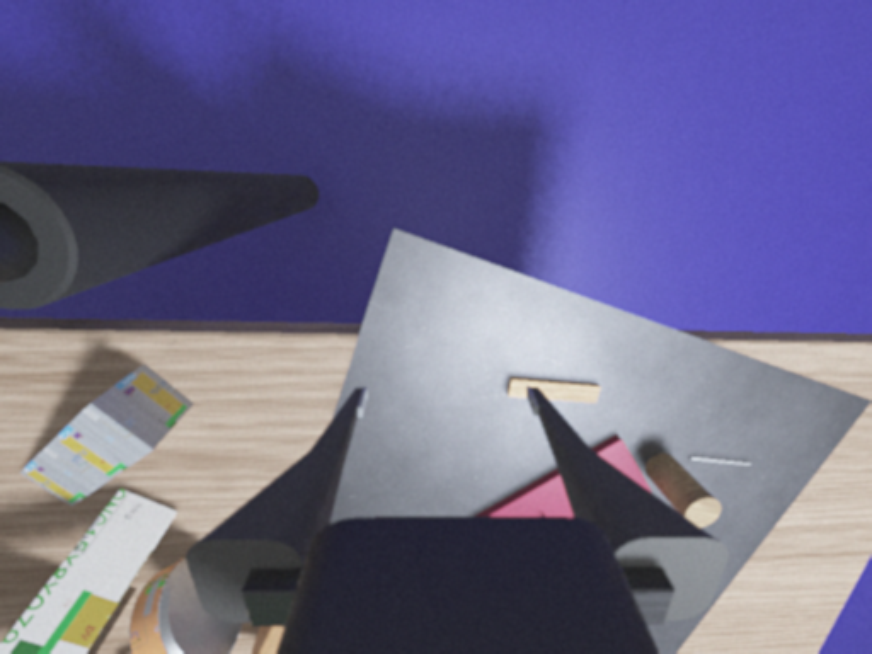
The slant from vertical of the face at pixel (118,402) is 0°.
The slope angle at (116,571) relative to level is 60°.
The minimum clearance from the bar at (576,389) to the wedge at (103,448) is 25 centimetres.
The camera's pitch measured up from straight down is 21°.
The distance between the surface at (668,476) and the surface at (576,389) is 12 centimetres.
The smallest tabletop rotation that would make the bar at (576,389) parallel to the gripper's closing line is 8°.
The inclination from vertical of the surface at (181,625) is 0°.
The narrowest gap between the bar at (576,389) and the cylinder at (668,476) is 9 centimetres.
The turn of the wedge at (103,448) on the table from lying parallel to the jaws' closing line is 38°.
